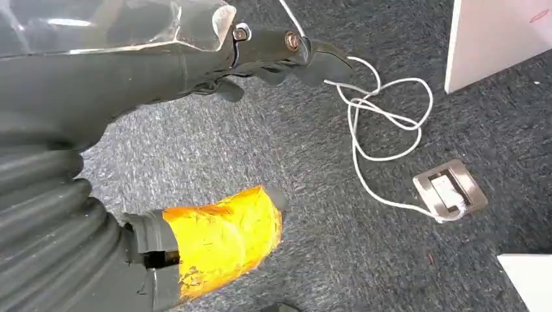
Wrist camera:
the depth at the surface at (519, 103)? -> Looks like 625 mm.
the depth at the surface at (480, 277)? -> Looks like 548 mm.
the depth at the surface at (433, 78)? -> Looks like 685 mm.
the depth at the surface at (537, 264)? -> Looks like 458 mm.
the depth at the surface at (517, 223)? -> Looks like 559 mm.
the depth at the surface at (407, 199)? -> Looks like 620 mm.
